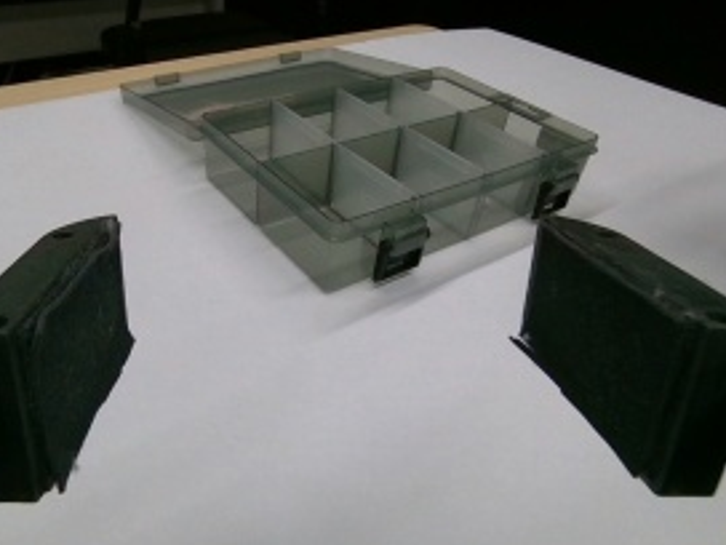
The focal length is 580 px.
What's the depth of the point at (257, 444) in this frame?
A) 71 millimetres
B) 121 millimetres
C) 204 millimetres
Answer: C)
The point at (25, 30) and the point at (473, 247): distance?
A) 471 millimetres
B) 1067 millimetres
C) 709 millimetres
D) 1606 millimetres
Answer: D)
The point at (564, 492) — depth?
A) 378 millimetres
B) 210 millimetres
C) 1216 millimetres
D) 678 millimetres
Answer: B)
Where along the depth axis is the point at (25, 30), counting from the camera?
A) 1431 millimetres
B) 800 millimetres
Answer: A)
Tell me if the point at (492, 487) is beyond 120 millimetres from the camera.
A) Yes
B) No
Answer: A)
